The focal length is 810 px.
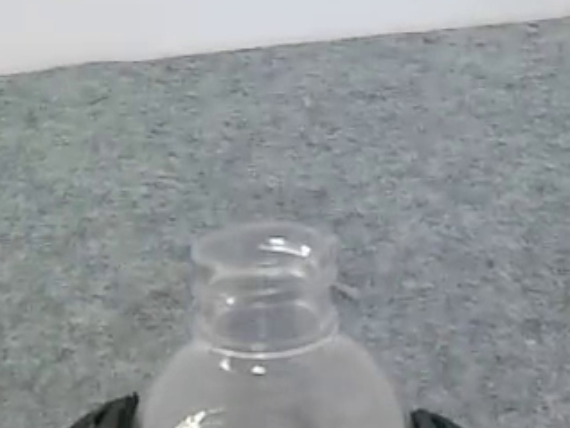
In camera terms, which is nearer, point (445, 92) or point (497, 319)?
point (497, 319)

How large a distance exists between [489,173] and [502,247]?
50mm

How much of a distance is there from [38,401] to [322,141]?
0.597ft

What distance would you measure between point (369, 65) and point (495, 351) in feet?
0.668

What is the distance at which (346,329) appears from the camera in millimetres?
296

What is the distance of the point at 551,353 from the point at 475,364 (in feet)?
0.093

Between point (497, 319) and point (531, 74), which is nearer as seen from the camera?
point (497, 319)

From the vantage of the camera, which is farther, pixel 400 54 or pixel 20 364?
pixel 400 54

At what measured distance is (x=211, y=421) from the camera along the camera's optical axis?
0.399ft

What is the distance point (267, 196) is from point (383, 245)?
0.189 ft

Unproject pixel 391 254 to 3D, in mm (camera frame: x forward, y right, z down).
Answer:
(327, 43, 16)

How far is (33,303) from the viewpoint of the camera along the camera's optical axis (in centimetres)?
30.6

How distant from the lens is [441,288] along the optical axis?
31.3 centimetres

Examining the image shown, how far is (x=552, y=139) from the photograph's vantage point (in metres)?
0.391

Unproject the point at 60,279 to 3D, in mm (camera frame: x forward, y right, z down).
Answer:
(315, -87, 26)

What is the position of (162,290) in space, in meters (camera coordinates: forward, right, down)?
(0.311, -0.047, 0.029)

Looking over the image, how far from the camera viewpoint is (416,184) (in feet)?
1.190

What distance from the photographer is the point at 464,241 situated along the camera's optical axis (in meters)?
0.334

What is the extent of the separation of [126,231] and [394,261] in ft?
0.364

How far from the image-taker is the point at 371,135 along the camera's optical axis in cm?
39.1

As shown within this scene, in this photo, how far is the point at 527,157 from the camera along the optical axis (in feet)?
1.247
